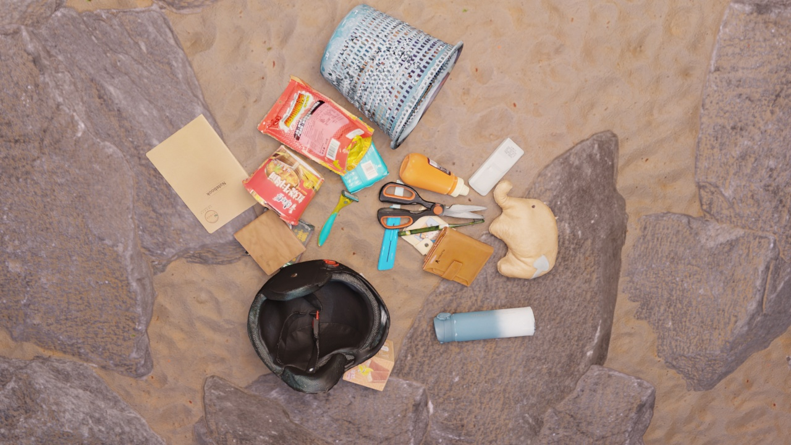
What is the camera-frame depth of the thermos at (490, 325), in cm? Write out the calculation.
Edges: (434, 328), (535, 321)
Physical size across the view ≈ 22.4 cm
Size in pixels = √((535 - 434)² + (328 - 321)²) = 101 px
Focal length ≈ 570 px
Depth = focal length · physical size / size in pixels = 570 · 22.4 / 101 = 126.4 cm
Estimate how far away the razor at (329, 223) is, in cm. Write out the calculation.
Edges: (356, 196), (317, 244)
Physical size across the view ≈ 13.0 cm
Size in pixels = √((356 - 317)² + (244 - 196)²) = 62 px
Depth = focal length · physical size / size in pixels = 570 · 13.0 / 62 = 119.5 cm
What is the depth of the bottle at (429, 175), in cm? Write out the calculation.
Edges: (401, 164), (468, 192)
Physical size across the view ≈ 15.0 cm
Size in pixels = √((468 - 401)² + (192 - 164)²) = 73 px
Depth = focal length · physical size / size in pixels = 570 · 15.0 / 73 = 117.1 cm
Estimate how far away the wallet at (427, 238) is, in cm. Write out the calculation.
Edges: (438, 216), (415, 248)
Physical size across the view ≈ 8.6 cm
Size in pixels = √((438 - 415)² + (248 - 216)²) = 39 px
Depth = focal length · physical size / size in pixels = 570 · 8.6 / 39 = 125.7 cm
